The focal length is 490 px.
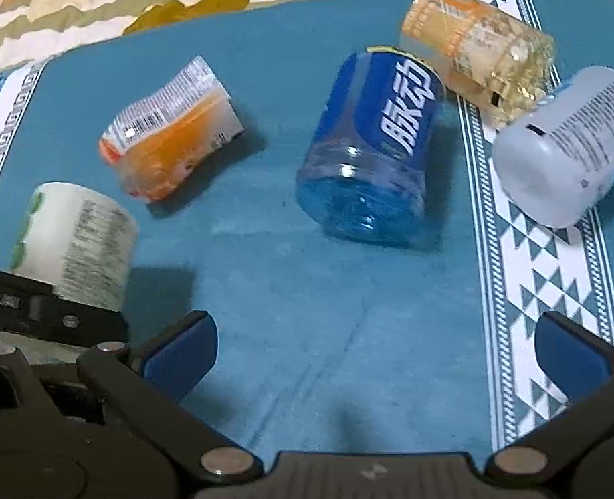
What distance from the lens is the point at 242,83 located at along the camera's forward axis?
35.4 centimetres

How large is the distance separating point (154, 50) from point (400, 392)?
34.9 centimetres

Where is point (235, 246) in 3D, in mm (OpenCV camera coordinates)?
(-43, -1, 297)

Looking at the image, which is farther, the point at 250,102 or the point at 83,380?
the point at 250,102

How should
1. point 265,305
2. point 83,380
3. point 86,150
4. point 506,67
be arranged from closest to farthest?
point 83,380, point 506,67, point 265,305, point 86,150

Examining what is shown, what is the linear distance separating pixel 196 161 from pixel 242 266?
74mm

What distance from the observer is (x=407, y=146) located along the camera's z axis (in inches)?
9.07

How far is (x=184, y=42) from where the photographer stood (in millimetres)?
398

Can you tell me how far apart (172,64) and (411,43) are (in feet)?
0.692

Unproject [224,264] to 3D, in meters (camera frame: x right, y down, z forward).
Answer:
(-0.049, 0.009, 0.293)

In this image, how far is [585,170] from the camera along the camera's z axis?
0.201m

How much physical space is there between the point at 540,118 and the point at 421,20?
0.101 meters

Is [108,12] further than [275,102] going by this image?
Yes

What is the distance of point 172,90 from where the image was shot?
286mm

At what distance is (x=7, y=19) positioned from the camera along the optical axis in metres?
0.925

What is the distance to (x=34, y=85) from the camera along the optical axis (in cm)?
43.9

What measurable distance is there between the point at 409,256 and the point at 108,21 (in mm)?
797

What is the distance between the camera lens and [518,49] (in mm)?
235

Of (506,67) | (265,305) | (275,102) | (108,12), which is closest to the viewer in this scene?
(506,67)

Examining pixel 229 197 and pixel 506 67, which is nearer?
pixel 506 67

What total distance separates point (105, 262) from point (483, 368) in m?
0.182

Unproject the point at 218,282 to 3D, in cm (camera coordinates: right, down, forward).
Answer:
(-5.2, 2.0, 29.0)

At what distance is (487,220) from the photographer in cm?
26.1
